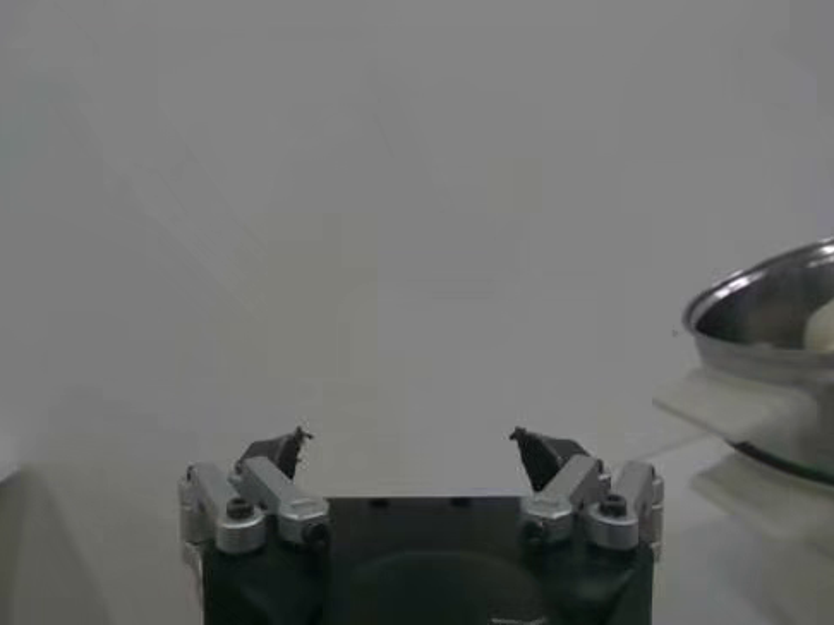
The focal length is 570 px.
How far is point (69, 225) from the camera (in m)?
0.615
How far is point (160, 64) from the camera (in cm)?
59.7
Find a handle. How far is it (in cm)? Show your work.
Pixel: (733, 406)
Edge pixels: (665, 393), (799, 423)
Size in pixels = sqrt((799 - 665)^2 + (423 - 393)^2) = 137 px
Physical size: about 7.5 cm
Depth = focal length * physical size / size in pixels = 570 * 7.5 / 137 = 31.2 cm
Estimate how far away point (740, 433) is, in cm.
28.7
